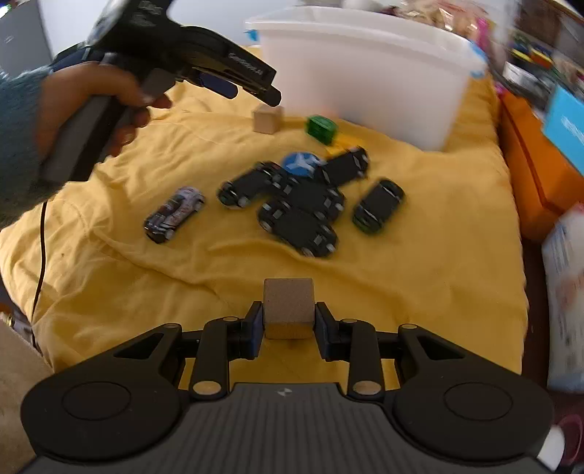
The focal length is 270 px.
1. The bin near (368, 69) further away than the cloth near (401, 284)?
A: Yes B: No
A
2. Tell me the distance from the viewpoint to the blue disc near (301, 162).
A: 11.6 centimetres B: 25.6 centimetres
B
3. What's the camera depth reading for the spot at pixel (133, 217)?
A: 23.5 centimetres B: 50.7 centimetres
A
4. Along the viewing direction, how far away is the spot at pixel (139, 60)?
A: 140.0 centimetres B: 30.2 centimetres C: 14.0 centimetres D: 65.1 centimetres
C
